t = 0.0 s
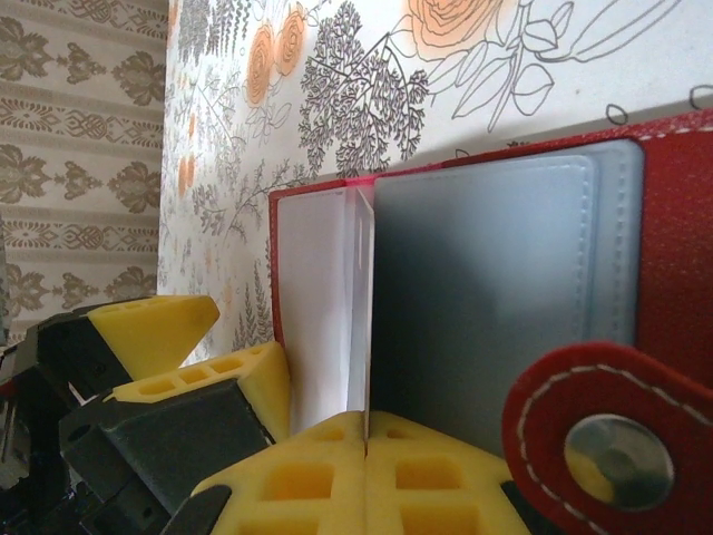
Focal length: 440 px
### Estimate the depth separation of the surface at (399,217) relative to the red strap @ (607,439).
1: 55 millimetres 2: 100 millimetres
1: 55 millimetres

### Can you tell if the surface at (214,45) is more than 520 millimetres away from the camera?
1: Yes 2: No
2: No

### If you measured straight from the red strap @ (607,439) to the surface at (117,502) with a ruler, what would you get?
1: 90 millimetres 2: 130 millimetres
2: 130 millimetres

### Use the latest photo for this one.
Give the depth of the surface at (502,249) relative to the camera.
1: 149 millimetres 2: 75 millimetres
2: 75 millimetres

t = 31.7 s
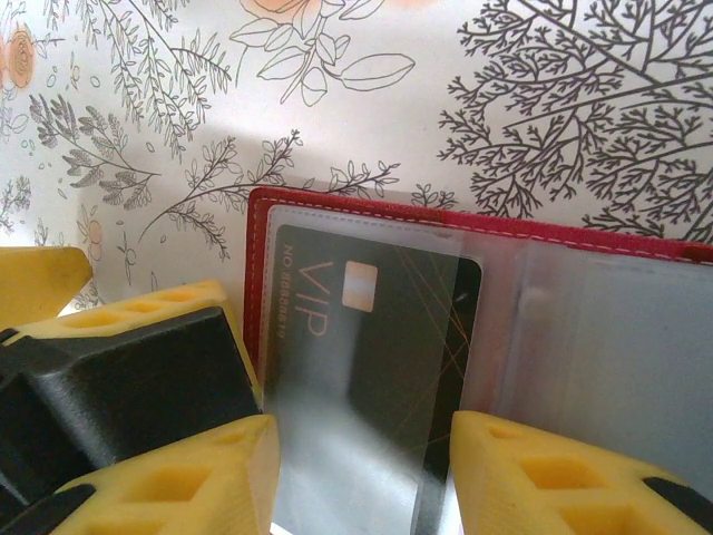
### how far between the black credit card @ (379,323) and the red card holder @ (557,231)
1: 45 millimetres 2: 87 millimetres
1: 45 millimetres

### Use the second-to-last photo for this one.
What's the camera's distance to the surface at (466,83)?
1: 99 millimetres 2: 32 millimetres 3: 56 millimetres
1: 99 millimetres

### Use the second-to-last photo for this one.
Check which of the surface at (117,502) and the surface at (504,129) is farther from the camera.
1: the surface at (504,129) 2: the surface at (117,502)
2: the surface at (117,502)

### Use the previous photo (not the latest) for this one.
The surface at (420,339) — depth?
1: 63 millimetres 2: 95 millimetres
2: 95 millimetres

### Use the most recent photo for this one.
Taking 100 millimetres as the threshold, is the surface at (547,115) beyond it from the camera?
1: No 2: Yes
1: No

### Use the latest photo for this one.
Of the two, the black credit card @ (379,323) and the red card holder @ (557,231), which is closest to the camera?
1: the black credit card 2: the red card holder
2: the red card holder

